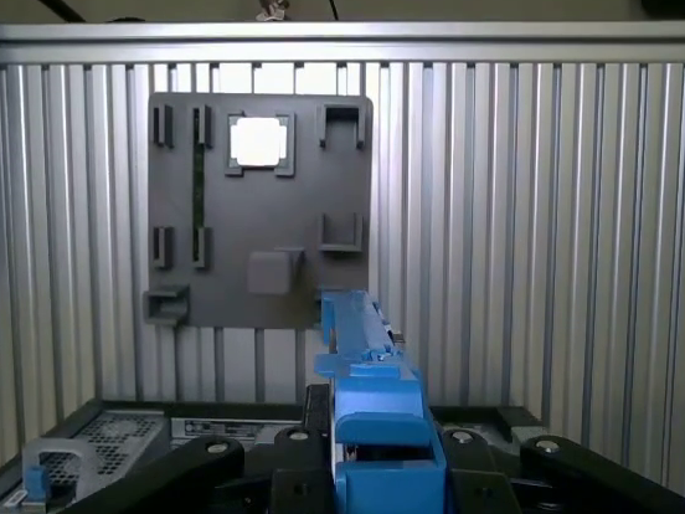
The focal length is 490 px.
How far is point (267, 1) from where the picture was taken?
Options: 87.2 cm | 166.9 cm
87.2 cm
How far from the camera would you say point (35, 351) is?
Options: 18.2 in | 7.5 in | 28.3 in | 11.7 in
18.2 in
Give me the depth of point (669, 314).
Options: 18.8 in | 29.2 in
18.8 in
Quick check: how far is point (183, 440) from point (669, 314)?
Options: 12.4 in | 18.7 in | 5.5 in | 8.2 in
18.7 in
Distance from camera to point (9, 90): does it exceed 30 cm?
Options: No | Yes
Yes
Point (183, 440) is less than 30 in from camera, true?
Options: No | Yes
Yes
